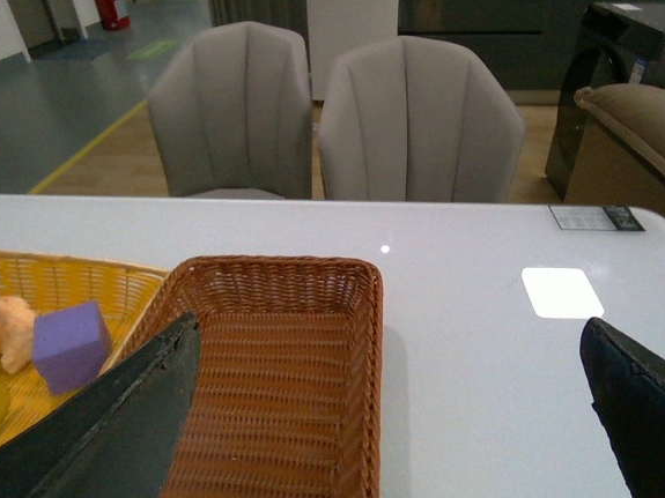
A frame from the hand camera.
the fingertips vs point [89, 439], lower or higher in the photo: Higher
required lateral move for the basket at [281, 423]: Left
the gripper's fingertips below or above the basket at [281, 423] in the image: Above
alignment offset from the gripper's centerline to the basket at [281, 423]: 7.6 cm to the left / 30.9 cm down
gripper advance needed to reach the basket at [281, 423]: 20.6 cm
